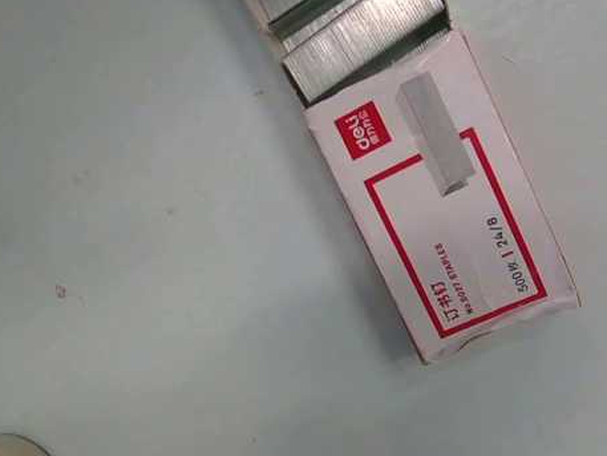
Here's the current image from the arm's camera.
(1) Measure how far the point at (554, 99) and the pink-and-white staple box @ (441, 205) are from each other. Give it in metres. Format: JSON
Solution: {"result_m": 0.034}
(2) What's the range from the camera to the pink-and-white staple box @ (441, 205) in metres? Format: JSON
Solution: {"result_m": 0.094}
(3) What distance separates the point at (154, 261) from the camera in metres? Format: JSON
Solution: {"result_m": 0.117}
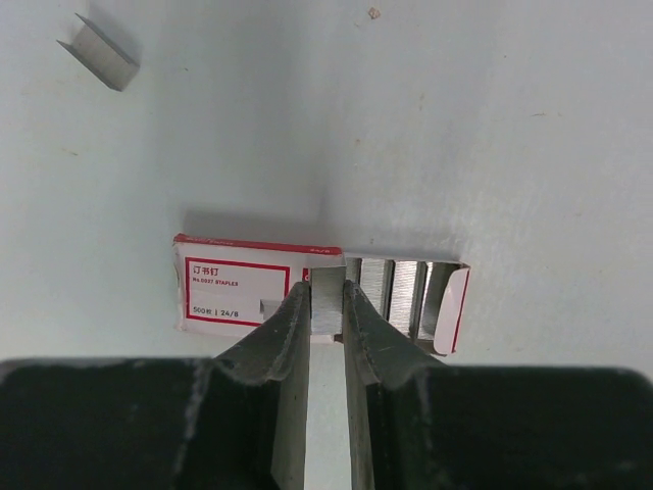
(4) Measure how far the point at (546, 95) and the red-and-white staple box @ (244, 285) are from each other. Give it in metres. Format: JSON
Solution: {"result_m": 0.138}
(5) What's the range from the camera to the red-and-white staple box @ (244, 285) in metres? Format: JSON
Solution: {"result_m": 0.160}
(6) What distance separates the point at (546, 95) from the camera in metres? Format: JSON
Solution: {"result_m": 0.151}
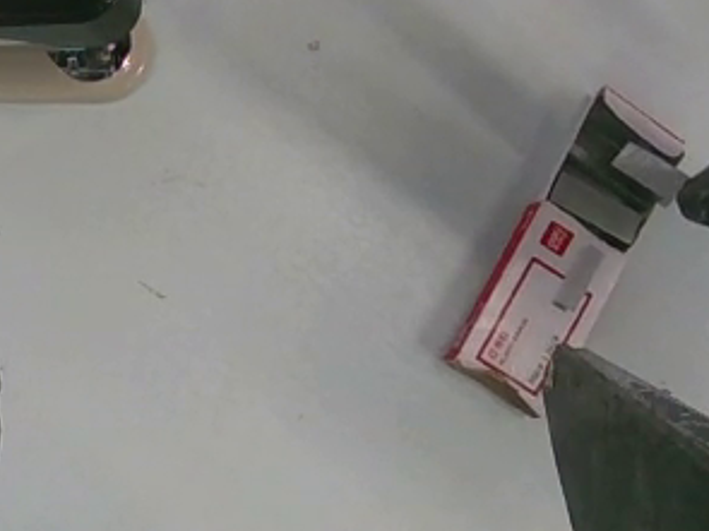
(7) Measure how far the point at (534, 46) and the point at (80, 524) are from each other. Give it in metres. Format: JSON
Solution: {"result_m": 0.237}
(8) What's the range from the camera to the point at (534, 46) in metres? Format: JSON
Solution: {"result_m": 0.361}
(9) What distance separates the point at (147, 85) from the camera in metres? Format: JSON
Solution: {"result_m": 0.320}
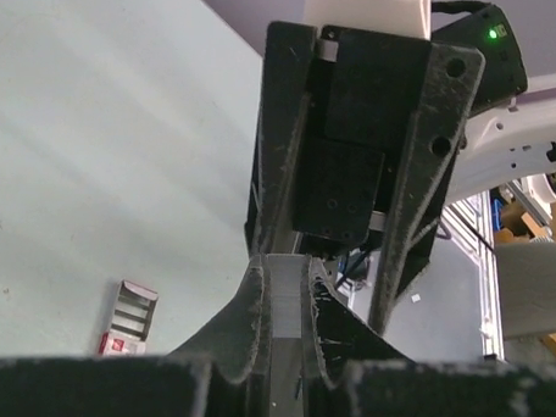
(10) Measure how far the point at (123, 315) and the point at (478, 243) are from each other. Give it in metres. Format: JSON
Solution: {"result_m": 0.870}
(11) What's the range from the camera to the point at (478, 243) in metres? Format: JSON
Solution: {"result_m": 1.078}
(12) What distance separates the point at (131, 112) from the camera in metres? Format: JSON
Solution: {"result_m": 0.542}
